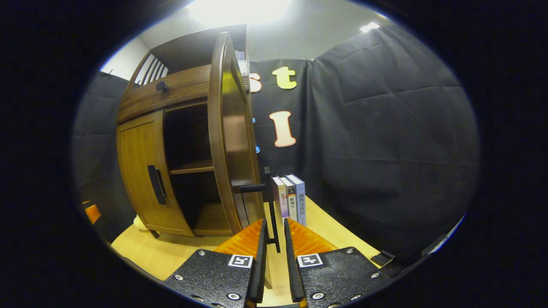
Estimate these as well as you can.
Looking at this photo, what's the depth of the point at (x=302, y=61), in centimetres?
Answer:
101.9
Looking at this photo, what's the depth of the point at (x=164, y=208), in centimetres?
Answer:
32.5
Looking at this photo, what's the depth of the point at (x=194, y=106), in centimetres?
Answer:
34.0
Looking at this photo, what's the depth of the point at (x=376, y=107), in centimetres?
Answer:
48.9
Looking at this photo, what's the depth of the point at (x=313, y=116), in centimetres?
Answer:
99.3
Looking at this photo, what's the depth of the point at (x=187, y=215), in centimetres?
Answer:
40.7
